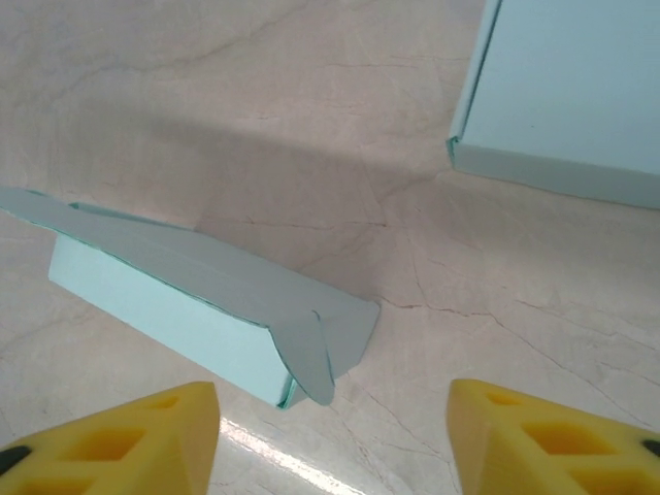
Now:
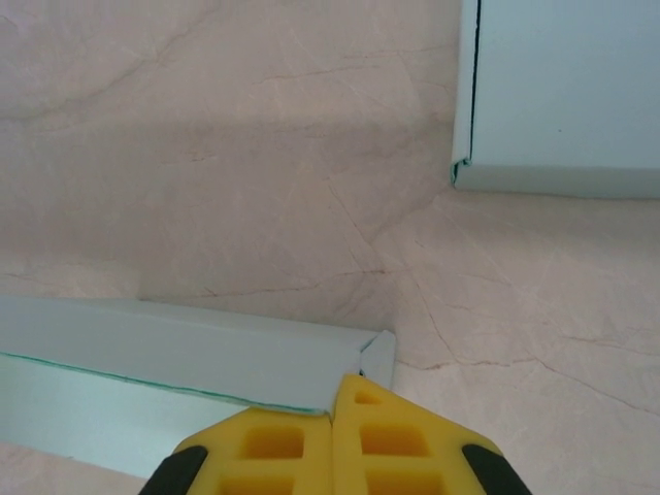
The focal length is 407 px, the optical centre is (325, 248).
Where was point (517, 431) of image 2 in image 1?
[462, 369]
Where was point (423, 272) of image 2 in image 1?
[415, 231]
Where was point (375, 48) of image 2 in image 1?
[417, 53]
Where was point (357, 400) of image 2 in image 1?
on the gripper
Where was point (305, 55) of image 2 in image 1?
[362, 50]
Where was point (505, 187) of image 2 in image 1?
[492, 172]
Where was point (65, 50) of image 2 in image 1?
[184, 22]
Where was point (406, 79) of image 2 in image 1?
[436, 80]
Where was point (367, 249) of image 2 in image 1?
[376, 206]
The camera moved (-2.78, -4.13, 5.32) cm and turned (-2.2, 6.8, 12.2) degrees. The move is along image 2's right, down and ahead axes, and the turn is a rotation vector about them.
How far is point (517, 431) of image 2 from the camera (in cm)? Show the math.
Same point in image 1: (462, 369)
Lens distortion: small
Without the rotation = (462, 369) rotated by (2.2, -6.8, -12.2) degrees = (429, 323)
Shift in y = 323 − 431 = -108 px
Pixels from centre = 323 − 248 = 75 px
Depth = (focal length × move down − pixels from centre × move ahead) ÷ shift = (407 × (-4.13) − 75 × 5.32) ÷ (-108) = (-1680.91 − 399) ÷ (-108) = -2079.91 ÷ (-108) = 19.3 cm
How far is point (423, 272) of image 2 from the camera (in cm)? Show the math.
Same point in image 1: (415, 231)
Lens distortion: small
Without the rotation = (415, 231) rotated by (2.2, -6.8, -12.2) degrees = (359, 203)
Shift in y = 203 − 272 = -69 px
Pixels from centre = 203 − 248 = -45 px
Depth = (focal length × move down − pixels from centre × move ahead) ÷ shift = (407 × (-4.13) − (-45) × 5.32) ÷ (-69) = (-1680.91 − (-239.4)) ÷ (-69) = -1441.51 ÷ (-69) = 20.9 cm
